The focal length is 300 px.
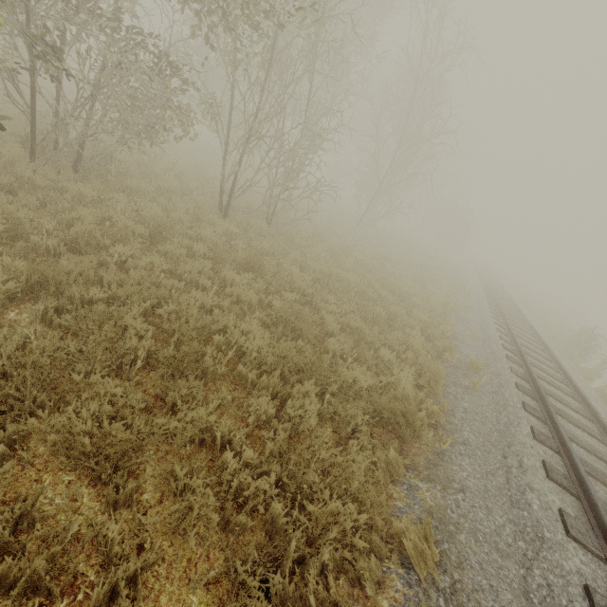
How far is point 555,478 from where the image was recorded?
176 inches

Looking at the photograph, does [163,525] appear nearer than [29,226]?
Yes

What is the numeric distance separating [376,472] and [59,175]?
907 centimetres

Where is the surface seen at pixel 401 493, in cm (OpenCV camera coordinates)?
(119, 231, 368)

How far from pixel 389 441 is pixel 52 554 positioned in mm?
3949

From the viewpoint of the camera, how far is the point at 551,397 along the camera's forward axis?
7633 millimetres

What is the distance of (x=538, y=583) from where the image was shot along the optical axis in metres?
3.02

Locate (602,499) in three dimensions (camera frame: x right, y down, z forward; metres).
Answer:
(4.61, 3.01, 4.67)

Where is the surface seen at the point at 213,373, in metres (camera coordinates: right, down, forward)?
(-1.25, 0.97, 4.23)

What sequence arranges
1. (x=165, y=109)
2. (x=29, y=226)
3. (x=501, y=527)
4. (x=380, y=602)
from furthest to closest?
(x=165, y=109)
(x=29, y=226)
(x=501, y=527)
(x=380, y=602)

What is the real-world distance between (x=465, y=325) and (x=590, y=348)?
9562 millimetres

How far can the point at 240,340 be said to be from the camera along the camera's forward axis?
473cm

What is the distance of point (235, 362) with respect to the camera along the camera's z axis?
15.7ft

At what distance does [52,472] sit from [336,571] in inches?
106

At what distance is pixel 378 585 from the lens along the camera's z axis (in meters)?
2.71

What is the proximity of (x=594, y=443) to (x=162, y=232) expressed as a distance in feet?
33.7

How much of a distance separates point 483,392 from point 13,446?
24.6 feet

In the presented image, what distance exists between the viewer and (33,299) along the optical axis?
4133mm

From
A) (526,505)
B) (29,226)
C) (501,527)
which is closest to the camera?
(501,527)

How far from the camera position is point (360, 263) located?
12625 millimetres

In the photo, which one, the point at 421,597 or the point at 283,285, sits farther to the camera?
the point at 283,285

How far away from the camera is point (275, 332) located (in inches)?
216
